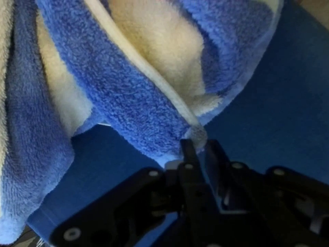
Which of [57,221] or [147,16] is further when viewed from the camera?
[57,221]

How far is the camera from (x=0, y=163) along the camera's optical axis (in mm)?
159

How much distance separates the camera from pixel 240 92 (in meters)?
0.219

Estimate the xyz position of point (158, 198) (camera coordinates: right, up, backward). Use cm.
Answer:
(-0.3, -3.6, -11.9)

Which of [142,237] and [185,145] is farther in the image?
[185,145]

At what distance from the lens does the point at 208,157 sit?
15.9 cm

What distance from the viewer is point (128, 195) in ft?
0.336

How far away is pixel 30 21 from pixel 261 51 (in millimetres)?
168

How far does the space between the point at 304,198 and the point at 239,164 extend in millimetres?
32

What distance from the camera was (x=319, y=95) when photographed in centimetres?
21.0

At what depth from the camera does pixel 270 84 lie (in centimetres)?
21.5

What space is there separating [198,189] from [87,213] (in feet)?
0.144

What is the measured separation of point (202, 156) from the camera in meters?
0.231

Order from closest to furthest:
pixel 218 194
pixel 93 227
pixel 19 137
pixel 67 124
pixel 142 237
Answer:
pixel 93 227
pixel 142 237
pixel 218 194
pixel 19 137
pixel 67 124

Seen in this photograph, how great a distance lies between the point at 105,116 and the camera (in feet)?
0.557

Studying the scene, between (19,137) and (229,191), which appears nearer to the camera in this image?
(229,191)

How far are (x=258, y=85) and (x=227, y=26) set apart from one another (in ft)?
0.273

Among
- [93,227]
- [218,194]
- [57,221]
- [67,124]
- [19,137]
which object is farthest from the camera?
[57,221]

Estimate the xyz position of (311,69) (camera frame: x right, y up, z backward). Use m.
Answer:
(0.119, 0.044, -0.209)

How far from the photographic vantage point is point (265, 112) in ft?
0.718

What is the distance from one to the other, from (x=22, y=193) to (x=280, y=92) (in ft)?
0.705

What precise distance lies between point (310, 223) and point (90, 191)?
208 mm

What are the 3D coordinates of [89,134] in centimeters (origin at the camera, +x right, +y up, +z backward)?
(-7.6, -1.1, -25.1)
